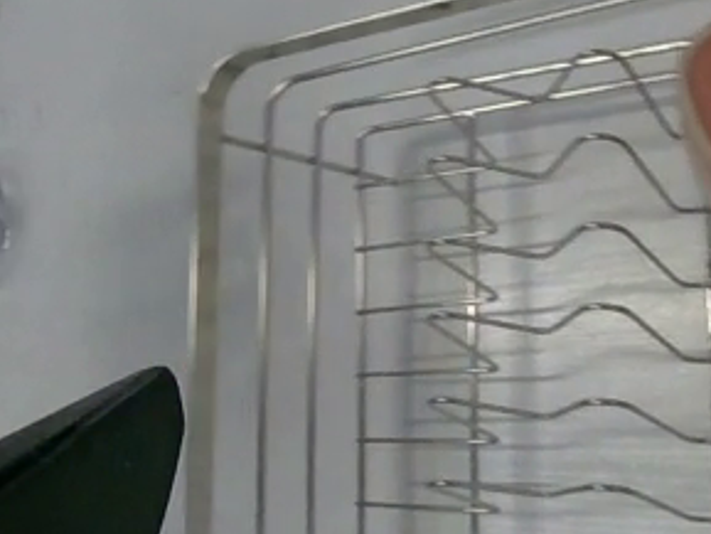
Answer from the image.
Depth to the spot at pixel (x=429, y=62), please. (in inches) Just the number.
19.2
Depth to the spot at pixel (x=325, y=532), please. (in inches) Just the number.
19.3
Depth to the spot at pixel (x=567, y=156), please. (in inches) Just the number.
17.0
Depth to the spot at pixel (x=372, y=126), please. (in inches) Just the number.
19.6
